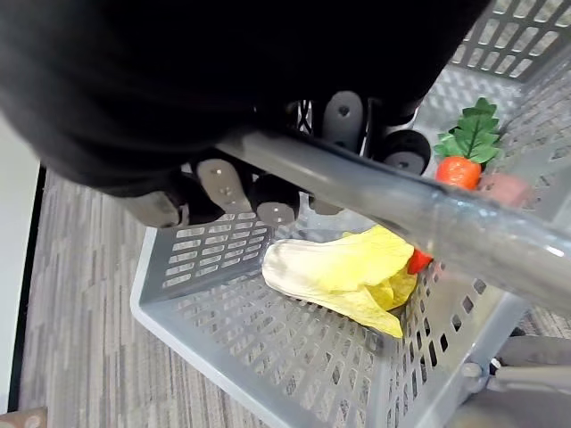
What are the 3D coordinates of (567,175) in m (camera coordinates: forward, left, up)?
(0.111, -0.121, 0.021)

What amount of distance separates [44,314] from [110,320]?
1.415 ft

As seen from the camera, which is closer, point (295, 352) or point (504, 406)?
point (504, 406)

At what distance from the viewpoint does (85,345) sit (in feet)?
3.308

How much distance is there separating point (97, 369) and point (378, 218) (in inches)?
48.08

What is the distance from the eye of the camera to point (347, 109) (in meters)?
0.067

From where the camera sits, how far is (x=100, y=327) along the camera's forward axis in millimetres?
1001

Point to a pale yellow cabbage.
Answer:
(343, 272)

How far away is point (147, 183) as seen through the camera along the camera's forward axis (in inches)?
3.00

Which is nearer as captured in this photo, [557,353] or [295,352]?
[557,353]

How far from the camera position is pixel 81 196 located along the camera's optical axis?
1.305m

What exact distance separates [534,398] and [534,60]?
279mm

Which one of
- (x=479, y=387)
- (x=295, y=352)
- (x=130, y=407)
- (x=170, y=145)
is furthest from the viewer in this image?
(x=130, y=407)

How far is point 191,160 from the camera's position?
0.245ft

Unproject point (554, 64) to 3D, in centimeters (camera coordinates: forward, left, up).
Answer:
(22.4, -23.7, 13.7)

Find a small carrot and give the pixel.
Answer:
(459, 170)

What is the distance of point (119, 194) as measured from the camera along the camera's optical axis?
78 mm

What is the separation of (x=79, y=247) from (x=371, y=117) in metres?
1.440

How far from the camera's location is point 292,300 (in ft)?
1.005
